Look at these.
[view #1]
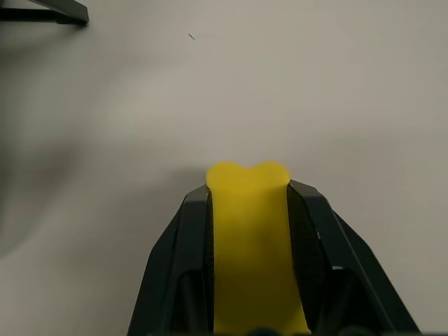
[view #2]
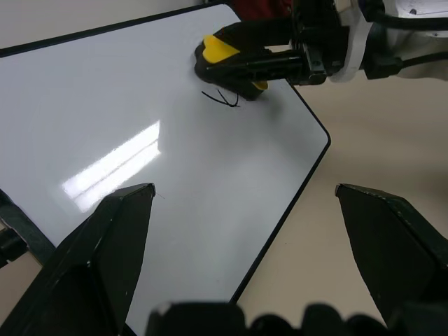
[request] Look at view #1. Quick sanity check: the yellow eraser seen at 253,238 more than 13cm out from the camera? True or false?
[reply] False.
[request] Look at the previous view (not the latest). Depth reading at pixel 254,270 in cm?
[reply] 8.2cm.
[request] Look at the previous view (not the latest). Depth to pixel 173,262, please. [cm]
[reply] 6.3cm.
